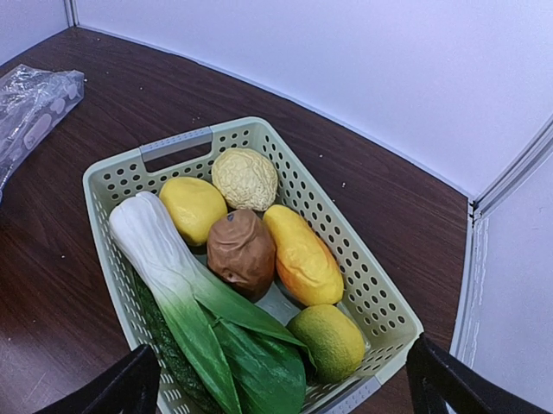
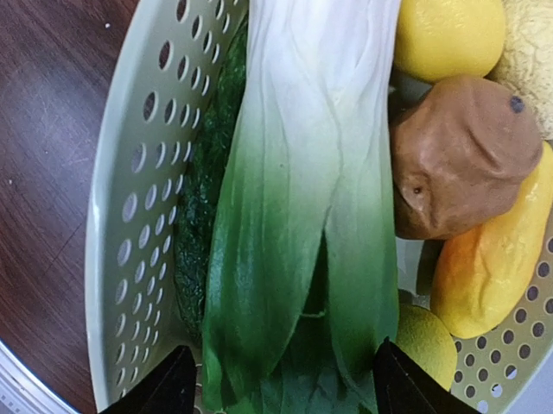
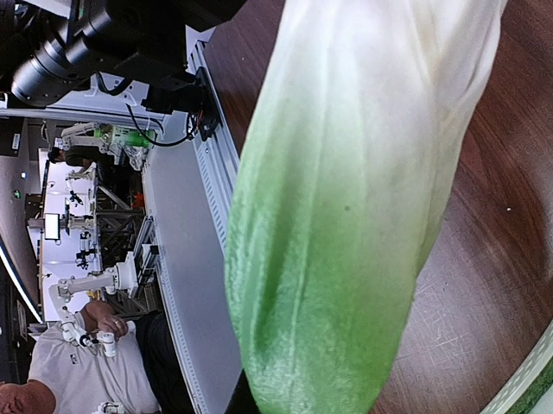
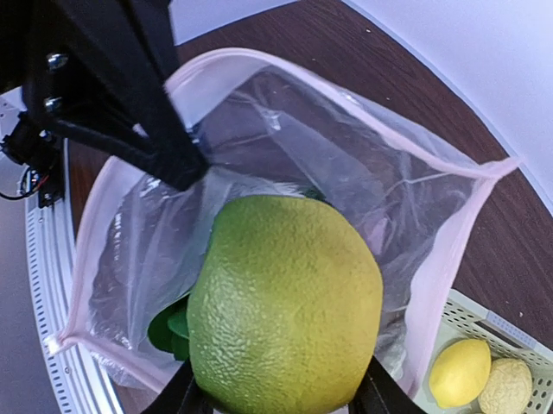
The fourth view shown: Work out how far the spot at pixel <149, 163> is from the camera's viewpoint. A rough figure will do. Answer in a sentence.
I'd estimate 9 cm.
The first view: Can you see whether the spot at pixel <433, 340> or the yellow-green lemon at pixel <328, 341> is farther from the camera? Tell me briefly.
Probably the spot at pixel <433, 340>.
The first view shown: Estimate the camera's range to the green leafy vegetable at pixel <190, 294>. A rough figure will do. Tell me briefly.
Depth: 21 cm.
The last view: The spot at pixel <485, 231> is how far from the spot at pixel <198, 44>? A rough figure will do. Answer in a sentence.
They're about 64 cm apart.
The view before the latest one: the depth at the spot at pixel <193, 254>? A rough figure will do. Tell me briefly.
62 cm or so.
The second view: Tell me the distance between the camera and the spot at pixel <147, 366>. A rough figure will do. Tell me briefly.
Roughly 13 cm from the viewpoint.
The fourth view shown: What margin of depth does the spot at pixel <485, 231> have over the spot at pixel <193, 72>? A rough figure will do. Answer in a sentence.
It's 27 cm farther away.
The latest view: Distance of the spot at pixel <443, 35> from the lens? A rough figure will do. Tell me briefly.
Approximately 42 cm.
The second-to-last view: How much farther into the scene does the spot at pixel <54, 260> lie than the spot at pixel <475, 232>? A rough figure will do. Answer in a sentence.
The gap is 312 cm.
